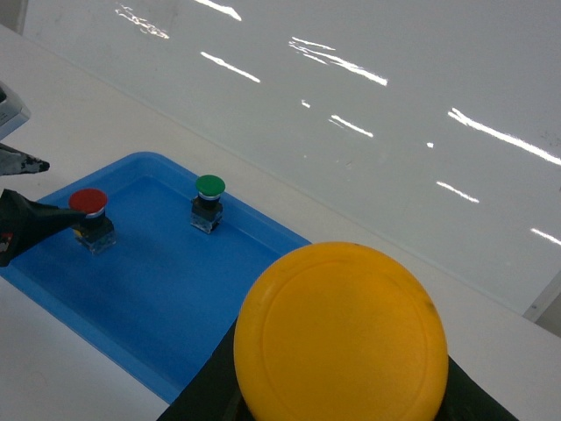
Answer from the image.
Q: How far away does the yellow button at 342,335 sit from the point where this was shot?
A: That's 6.4 centimetres.
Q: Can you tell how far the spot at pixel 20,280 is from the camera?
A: 34.1 centimetres from the camera.
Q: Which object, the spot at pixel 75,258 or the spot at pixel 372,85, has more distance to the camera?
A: It would be the spot at pixel 372,85.
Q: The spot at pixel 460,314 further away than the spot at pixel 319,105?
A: no
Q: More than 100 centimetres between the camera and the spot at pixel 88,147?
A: no
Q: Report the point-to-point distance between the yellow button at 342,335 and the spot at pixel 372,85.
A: roughly 55.0 centimetres
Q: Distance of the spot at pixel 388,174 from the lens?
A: Somewhere near 57.0 centimetres.
